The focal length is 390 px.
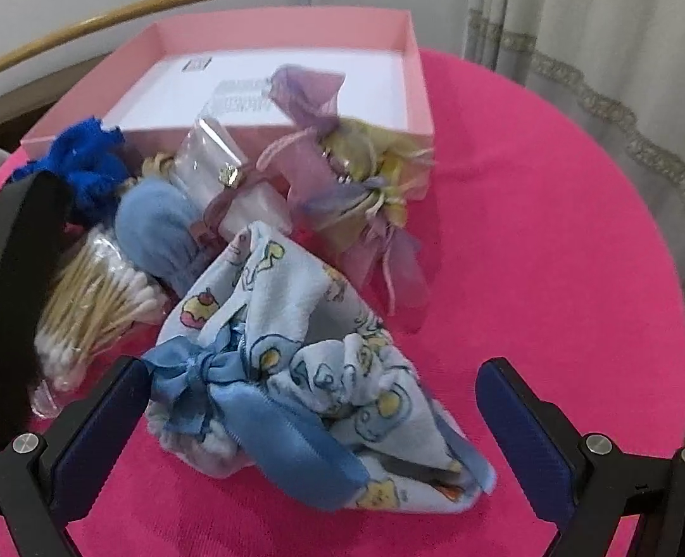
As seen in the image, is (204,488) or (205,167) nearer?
(204,488)

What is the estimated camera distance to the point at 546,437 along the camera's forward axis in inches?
2.92

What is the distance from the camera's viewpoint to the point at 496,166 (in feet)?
0.80

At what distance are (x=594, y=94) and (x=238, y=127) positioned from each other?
3.608 ft

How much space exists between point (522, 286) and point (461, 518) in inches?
4.57

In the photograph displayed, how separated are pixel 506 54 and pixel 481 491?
55.72 inches

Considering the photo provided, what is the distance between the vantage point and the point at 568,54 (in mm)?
899

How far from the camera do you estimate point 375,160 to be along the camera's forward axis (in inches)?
6.46

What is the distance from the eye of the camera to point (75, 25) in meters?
0.78

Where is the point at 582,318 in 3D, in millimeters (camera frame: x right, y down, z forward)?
(125, 22, 175)

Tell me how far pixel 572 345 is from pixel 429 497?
10.6 cm

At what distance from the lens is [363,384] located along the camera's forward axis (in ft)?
0.36

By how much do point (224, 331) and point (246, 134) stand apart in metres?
0.12

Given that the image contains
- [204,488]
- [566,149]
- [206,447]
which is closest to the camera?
[206,447]

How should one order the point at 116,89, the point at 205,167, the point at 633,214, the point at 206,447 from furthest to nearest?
the point at 116,89, the point at 633,214, the point at 205,167, the point at 206,447

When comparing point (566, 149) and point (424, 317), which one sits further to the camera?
point (566, 149)

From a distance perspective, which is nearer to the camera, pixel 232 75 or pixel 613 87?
pixel 232 75

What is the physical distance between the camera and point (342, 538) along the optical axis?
121 millimetres

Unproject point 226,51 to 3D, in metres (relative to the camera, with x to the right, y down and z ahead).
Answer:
(-0.122, -0.244, 0.357)

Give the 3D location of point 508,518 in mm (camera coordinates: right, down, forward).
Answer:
(66, 94, 122)

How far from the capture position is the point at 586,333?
170 mm

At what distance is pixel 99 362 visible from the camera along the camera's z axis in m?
0.16

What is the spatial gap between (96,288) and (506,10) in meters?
1.41
